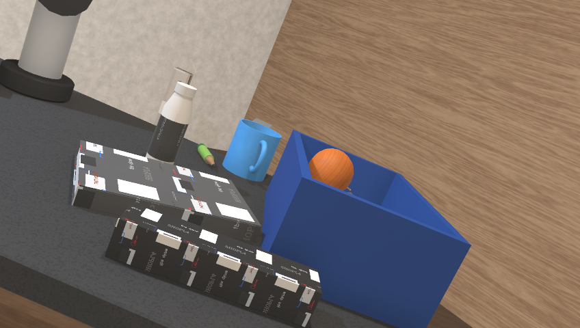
(1) If I'm looking through this camera, how far away is the marker at (206, 154), in mm? Answer in JSON.
Solution: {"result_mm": 827}
(2) How far away from the viewer does the spot at pixel (401, 281) sit, in mm? Answer in JSON.
Solution: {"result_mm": 518}
(3) Could you estimate how much farther the book at (159, 190) is from the camera than the spot at pixel (265, 283), in mm? Answer in JSON.
Solution: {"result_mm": 121}
(4) Measure the marker at (206, 154) to the mug at (251, 150), straight line. [mm] Answer in JSON.
Solution: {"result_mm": 80}
(5) Please tell me the depth of the bottle at (172, 124) as seen from the camera. [mm] Answer in JSON.
Solution: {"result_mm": 680}
(6) distance camera the mug at (251, 150)
[mm] Answer in JSON.
Solution: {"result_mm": 825}
(7) Which is more close to camera, the spot at pixel (417, 301) or the spot at pixel (302, 135)? Answer in JSON.
Solution: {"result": "spot at pixel (417, 301)"}
(8) What is the distance between the camera and the spot at pixel (217, 160), in mm? Answer in JSON.
Solution: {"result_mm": 871}
